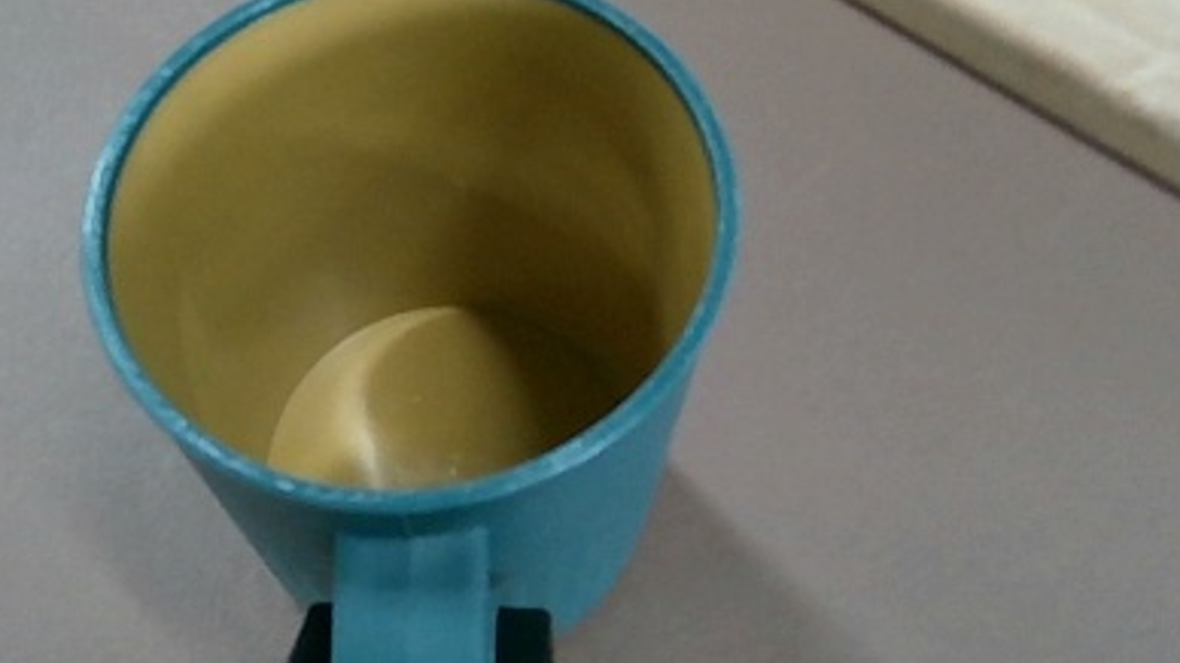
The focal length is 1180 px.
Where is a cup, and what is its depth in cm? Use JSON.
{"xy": [412, 220], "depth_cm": 18.7}
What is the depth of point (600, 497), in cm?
13.9
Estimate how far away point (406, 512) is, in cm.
11.9
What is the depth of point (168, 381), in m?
0.146
